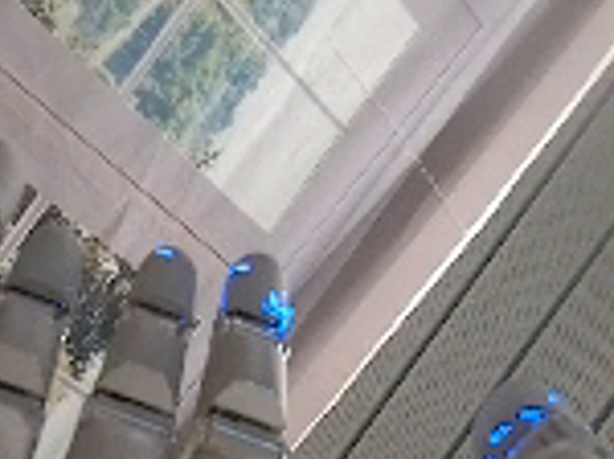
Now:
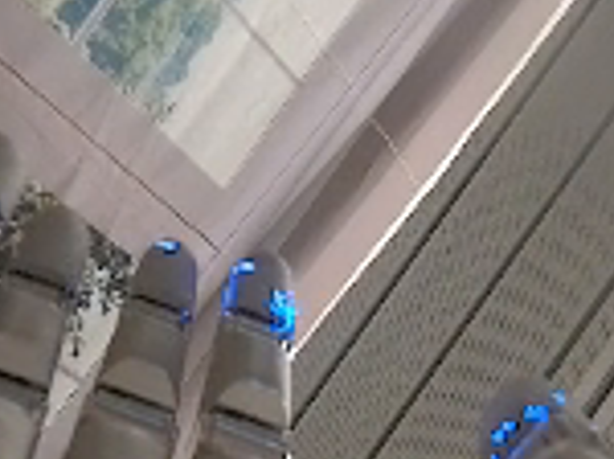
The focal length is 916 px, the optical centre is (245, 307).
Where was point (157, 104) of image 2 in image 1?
[202, 151]
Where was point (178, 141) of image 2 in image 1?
[222, 187]
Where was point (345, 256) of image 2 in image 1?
[383, 308]
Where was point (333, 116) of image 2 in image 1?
[379, 160]
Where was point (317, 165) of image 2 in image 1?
[362, 209]
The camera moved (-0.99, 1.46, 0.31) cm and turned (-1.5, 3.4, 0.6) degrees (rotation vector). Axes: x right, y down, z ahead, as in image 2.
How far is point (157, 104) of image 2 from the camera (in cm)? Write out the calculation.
Same point in image 1: (202, 151)
Lens distortion: small, but non-square pixels can throw off triangulation
Depth by eye: about 79.5 cm
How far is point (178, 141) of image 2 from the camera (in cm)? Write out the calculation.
Same point in image 1: (222, 187)
Lens distortion: small, but non-square pixels can throw off triangulation
Depth by eye: about 81.9 cm
